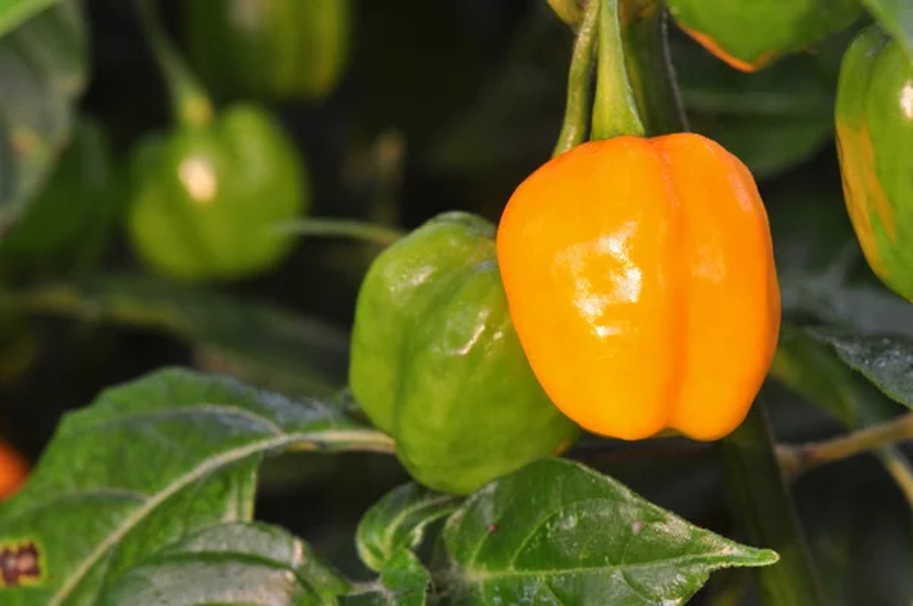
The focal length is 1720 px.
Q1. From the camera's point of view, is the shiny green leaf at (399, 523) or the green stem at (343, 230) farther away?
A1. the green stem

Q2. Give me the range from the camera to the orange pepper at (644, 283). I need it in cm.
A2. 22.0 cm

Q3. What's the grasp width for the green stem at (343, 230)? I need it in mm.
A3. 3 mm

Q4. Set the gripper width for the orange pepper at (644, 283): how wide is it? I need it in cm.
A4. 4.0 cm

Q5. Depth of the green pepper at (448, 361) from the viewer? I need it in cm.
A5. 24.9 cm

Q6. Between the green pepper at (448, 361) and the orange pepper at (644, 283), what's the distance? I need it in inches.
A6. 1.6 in

